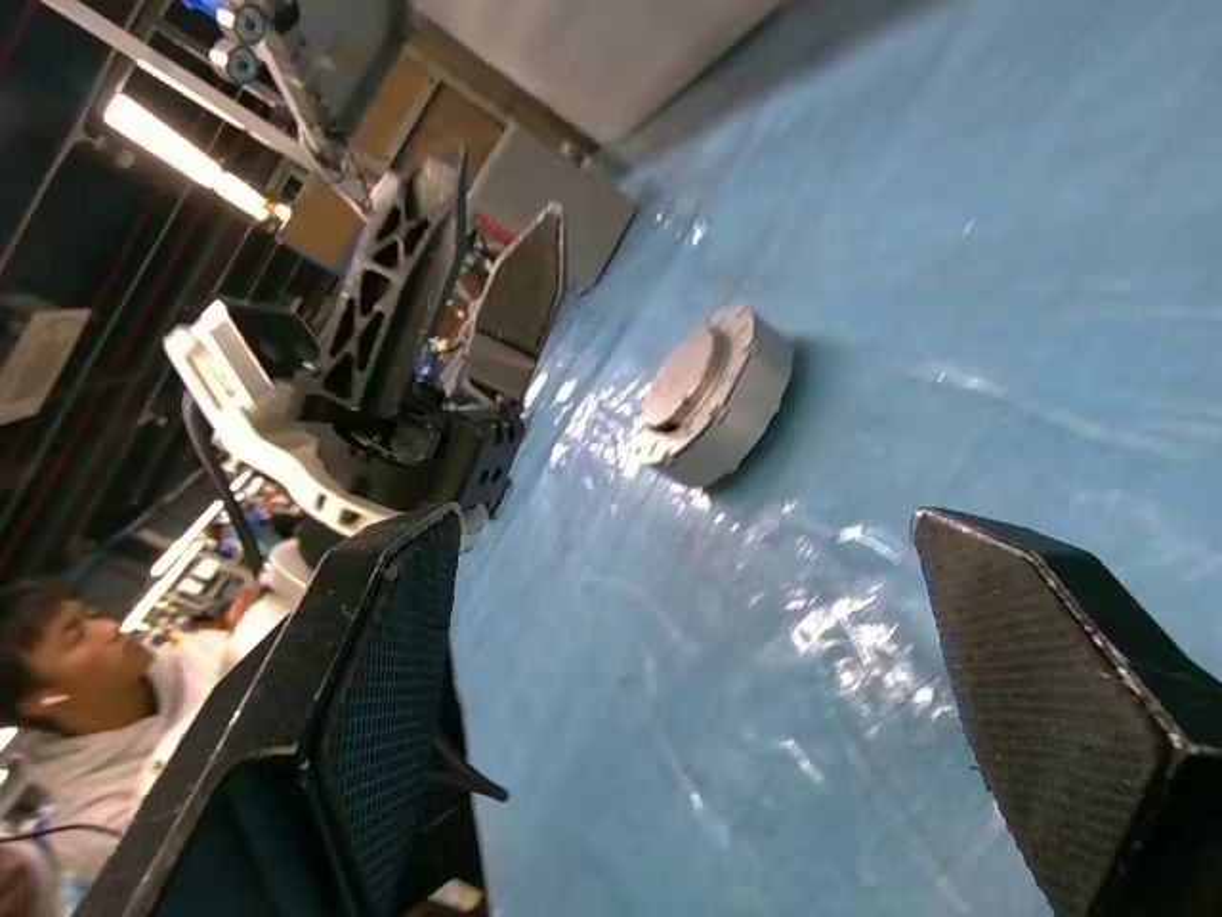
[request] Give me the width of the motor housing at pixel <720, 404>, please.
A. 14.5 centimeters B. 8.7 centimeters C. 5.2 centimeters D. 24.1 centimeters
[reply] B
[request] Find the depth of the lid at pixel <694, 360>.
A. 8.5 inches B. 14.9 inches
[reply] B
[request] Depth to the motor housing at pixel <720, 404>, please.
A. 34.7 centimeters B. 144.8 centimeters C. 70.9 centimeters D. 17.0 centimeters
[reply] A
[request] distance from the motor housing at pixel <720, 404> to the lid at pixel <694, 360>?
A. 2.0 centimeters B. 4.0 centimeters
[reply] B
